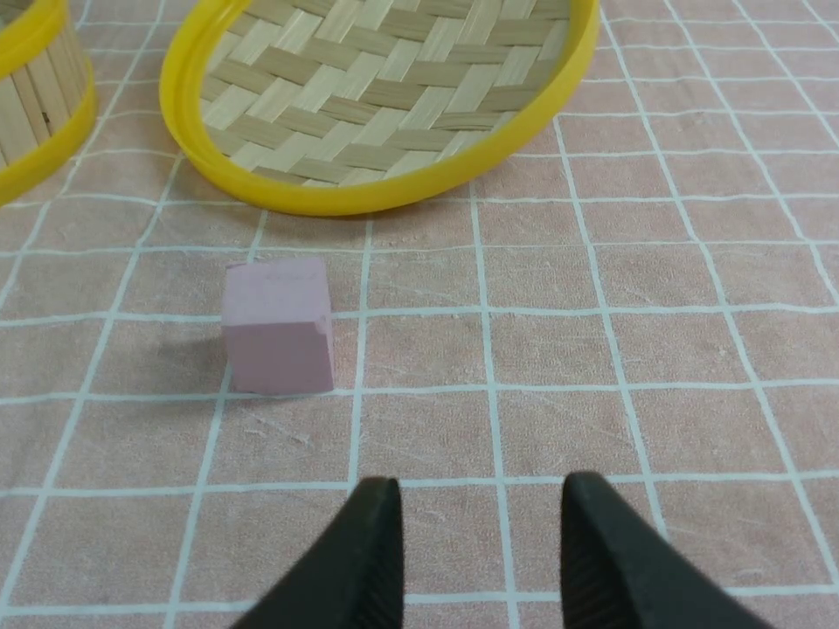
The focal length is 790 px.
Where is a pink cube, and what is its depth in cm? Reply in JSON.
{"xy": [277, 330], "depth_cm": 26.2}
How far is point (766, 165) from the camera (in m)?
0.394
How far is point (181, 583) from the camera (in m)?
0.233
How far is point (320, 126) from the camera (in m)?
0.396
